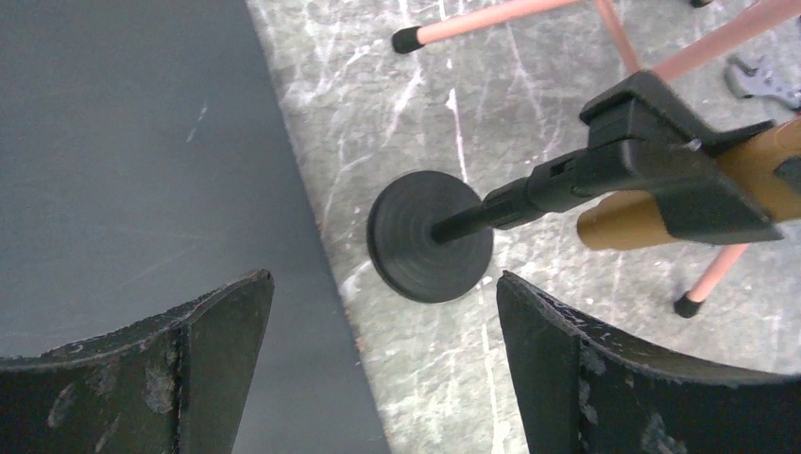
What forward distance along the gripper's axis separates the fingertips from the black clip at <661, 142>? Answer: 27 mm
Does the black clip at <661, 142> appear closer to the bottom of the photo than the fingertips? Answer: No
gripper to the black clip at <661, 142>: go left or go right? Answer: Right
